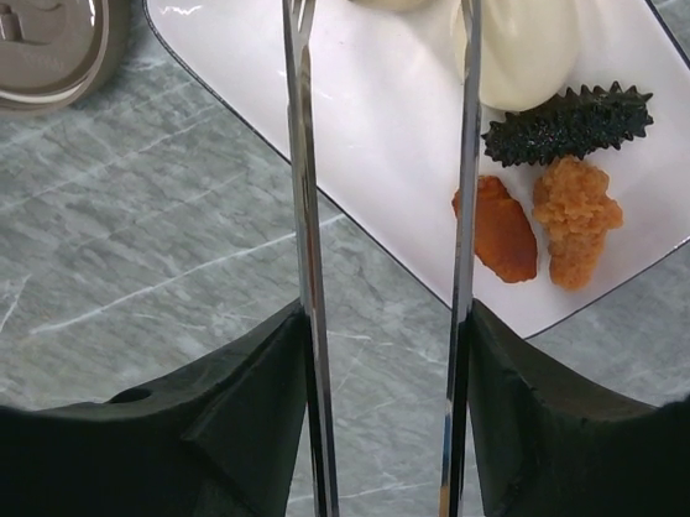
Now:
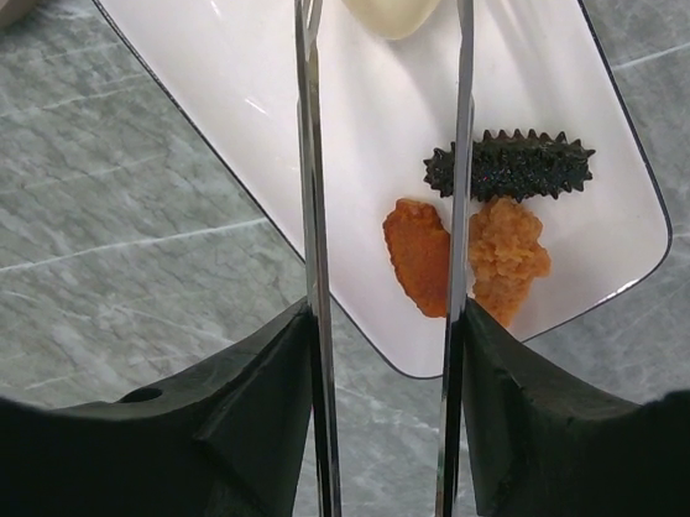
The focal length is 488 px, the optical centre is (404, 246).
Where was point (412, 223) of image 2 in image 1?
[479, 197]
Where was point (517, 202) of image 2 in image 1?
[579, 159]
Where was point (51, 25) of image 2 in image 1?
[134, 78]
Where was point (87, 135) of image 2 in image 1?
[177, 168]
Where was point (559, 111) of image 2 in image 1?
[610, 62]
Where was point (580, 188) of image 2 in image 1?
[642, 134]
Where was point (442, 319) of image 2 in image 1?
[519, 284]
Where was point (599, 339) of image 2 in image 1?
[685, 281]
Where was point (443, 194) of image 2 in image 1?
[505, 164]
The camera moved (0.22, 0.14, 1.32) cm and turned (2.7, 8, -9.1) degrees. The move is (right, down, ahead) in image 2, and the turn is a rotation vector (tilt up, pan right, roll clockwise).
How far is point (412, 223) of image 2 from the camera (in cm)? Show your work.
Match in image 1: (479, 197)
Lens distortion: small
Corrected for the turn = (479, 197) rotated by (-2.7, -8, 9.1) degrees = (415, 227)
Disparity in y = 227 - 223 = 4 px, too small to triangulate
Depth by eye ≈ 22.9 cm
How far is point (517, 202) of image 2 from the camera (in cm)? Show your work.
Match in image 1: (579, 159)
Lens distortion: small
Corrected for the turn = (579, 159) rotated by (-2.7, -8, 9.1) degrees = (514, 208)
Disparity in y = 208 - 202 = 6 px, too small to triangulate
Depth by eye ≈ 21.9 cm
